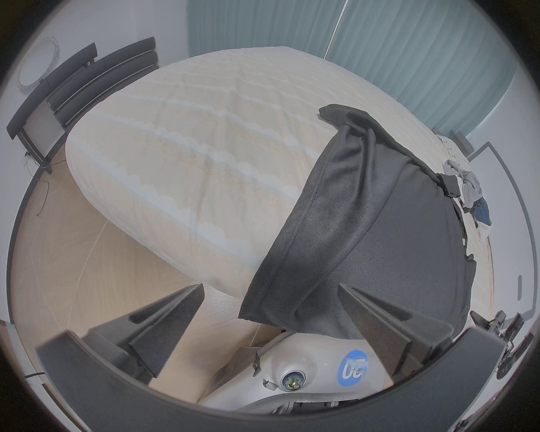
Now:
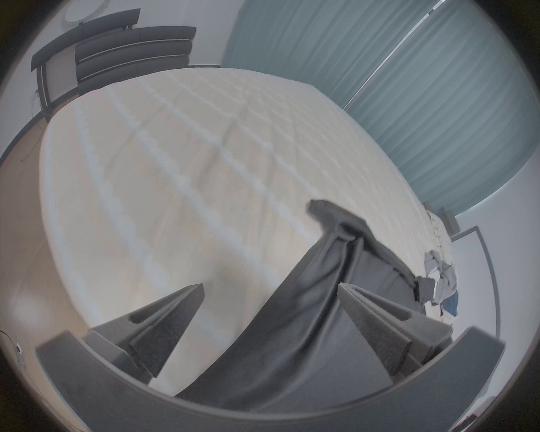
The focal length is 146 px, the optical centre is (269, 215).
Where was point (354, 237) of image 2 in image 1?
[365, 129]
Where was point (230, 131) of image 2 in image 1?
[238, 84]
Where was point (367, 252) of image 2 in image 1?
[381, 144]
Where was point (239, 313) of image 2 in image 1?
[296, 176]
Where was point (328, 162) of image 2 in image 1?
[324, 92]
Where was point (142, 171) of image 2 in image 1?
[186, 115]
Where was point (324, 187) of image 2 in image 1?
hidden
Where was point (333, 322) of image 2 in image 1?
[374, 181]
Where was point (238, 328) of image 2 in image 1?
[300, 187]
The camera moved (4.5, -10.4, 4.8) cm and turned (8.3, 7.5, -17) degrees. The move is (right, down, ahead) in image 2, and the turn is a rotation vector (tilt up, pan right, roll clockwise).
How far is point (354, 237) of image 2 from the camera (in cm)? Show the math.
Match in image 1: (365, 129)
Lens distortion: too large to triangulate
Depth by eye ~ 20.6 cm
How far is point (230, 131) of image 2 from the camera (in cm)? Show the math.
Match in image 1: (238, 84)
Lens distortion: too large to triangulate
Depth by eye ~ 21.6 cm
